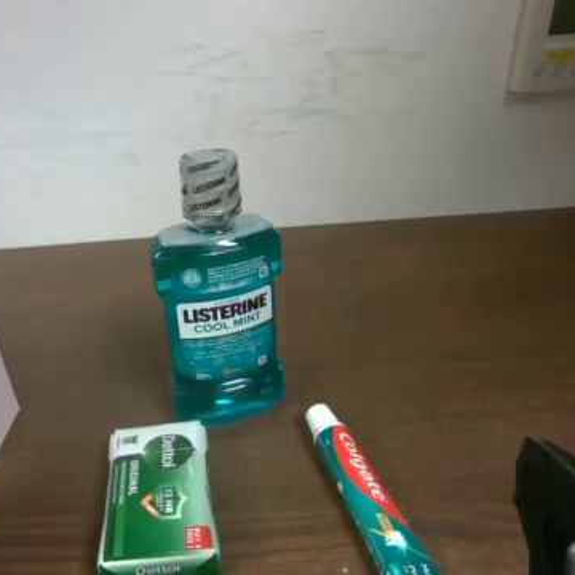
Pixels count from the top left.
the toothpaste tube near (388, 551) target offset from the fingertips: Right 7.5 centimeters; down 14.7 centimeters; forward 10.0 centimeters.
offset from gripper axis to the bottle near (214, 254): Left 1.0 centimeters; down 3.2 centimeters.
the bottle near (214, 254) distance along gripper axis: 19.6 centimeters.
